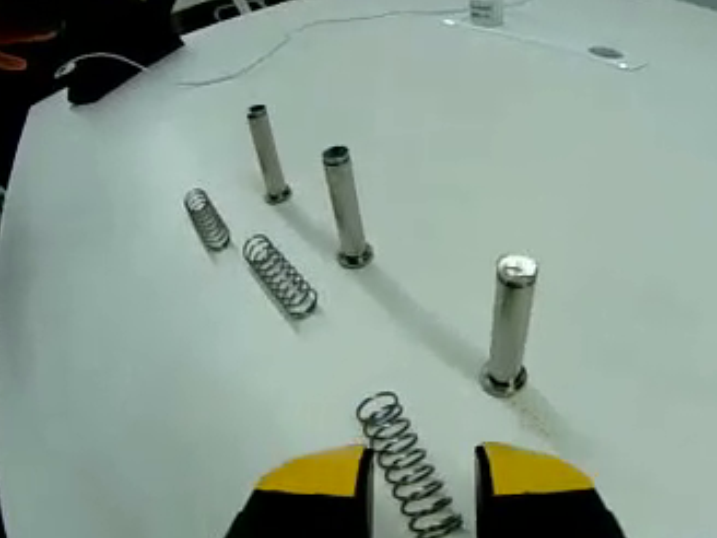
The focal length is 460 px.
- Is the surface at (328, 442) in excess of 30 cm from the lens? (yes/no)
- No.
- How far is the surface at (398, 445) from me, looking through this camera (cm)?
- 14.8 cm.
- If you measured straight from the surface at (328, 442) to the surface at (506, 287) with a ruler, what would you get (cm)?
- 8.2 cm.
